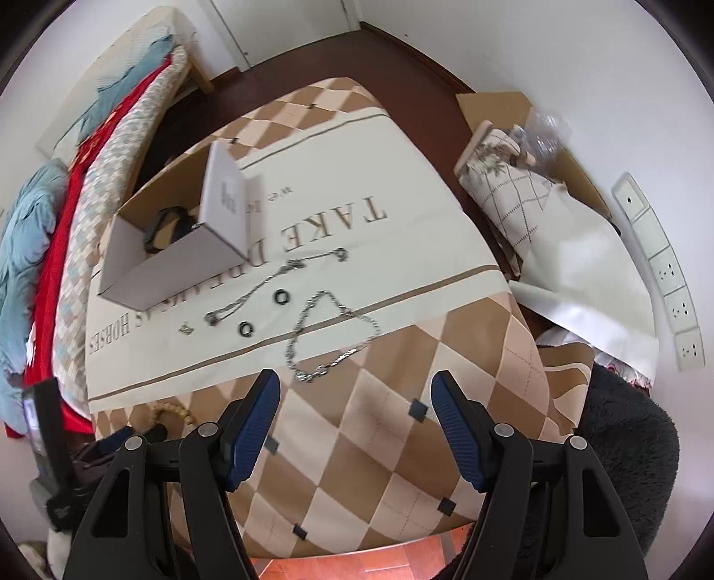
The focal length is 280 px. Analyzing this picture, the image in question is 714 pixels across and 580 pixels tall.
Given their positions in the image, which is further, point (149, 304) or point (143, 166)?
point (143, 166)

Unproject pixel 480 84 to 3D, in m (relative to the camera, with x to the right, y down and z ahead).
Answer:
(0.451, -0.784, 0.673)

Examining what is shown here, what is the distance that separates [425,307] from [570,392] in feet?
0.514

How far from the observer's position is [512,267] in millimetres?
533

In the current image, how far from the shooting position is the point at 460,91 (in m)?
0.814

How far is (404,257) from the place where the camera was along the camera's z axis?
21.7 cm

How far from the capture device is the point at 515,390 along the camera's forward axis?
0.556 feet

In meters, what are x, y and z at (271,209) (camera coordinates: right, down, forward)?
(-0.085, -0.095, 0.261)

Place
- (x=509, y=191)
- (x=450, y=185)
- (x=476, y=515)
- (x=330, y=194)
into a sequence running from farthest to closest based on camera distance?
(x=450, y=185)
(x=509, y=191)
(x=330, y=194)
(x=476, y=515)

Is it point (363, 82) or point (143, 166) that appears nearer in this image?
point (363, 82)

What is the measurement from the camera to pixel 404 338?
199mm

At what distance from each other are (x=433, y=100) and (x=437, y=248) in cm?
105.6

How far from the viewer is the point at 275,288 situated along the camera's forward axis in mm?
233

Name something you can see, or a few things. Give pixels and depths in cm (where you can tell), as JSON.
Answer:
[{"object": "cardboard box", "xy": [174, 267], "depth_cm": 21.7}, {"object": "silver chain bracelet", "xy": [332, 333]}]

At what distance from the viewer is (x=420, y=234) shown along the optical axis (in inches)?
8.65

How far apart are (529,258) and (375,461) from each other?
1.556 feet

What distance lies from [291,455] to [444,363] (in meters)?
0.139

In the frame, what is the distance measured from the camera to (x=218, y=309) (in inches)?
9.51
